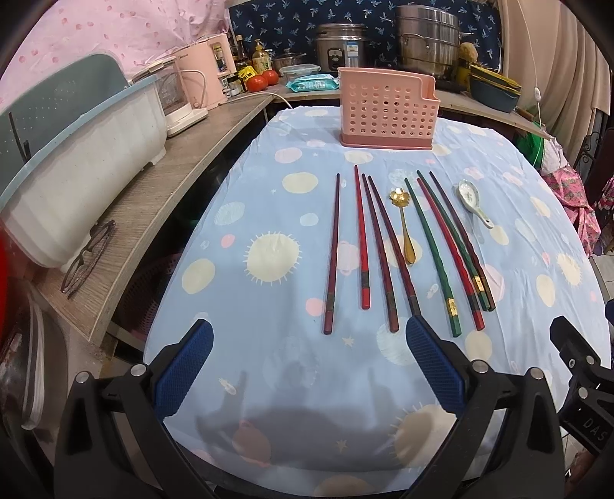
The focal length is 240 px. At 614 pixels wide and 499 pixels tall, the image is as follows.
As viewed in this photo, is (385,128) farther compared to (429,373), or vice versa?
(385,128)

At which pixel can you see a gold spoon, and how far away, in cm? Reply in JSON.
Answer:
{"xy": [404, 227], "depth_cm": 26.9}

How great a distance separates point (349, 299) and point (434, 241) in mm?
129

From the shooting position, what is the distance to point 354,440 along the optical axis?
0.14 m

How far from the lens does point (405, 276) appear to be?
0.22 m

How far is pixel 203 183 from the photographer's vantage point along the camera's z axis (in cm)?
42.8

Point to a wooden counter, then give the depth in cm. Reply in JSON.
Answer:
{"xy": [153, 200], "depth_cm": 29.4}

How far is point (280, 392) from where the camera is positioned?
17.0 cm

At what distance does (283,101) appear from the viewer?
64.9cm

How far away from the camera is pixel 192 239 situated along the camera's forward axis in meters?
0.30

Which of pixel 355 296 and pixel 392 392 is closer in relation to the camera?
pixel 392 392

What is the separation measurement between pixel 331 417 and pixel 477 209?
0.31 metres

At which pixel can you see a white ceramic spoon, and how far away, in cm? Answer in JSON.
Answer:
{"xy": [474, 202], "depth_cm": 28.3}

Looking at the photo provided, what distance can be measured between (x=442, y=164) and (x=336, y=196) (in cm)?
21.6

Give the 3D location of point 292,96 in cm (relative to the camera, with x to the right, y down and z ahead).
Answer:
(-4.8, -48.7, 64.2)

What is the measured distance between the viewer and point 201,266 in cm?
26.3

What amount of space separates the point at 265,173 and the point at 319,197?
0.365 feet

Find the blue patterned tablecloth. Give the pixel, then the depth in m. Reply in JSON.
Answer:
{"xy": [268, 384], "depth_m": 0.175}

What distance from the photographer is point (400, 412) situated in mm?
147

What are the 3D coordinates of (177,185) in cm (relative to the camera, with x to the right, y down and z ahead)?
(-19.7, -9.6, 30.9)

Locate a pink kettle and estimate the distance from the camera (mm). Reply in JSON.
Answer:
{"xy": [209, 73], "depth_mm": 521}

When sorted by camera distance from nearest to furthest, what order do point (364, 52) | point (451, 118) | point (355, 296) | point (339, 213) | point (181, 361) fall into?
1. point (181, 361)
2. point (355, 296)
3. point (339, 213)
4. point (451, 118)
5. point (364, 52)

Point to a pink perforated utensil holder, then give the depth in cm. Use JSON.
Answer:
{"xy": [388, 109], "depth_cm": 33.6}
